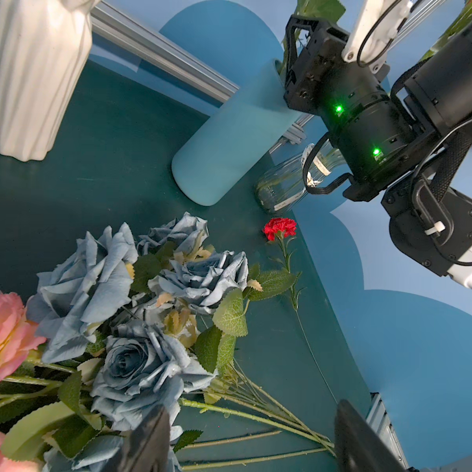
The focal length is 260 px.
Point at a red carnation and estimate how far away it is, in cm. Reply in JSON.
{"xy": [279, 229], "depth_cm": 53.8}
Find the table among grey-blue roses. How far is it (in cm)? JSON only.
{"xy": [146, 212], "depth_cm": 35.4}
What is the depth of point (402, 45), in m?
0.578
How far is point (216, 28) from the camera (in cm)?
43.1
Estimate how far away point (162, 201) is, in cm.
38.0
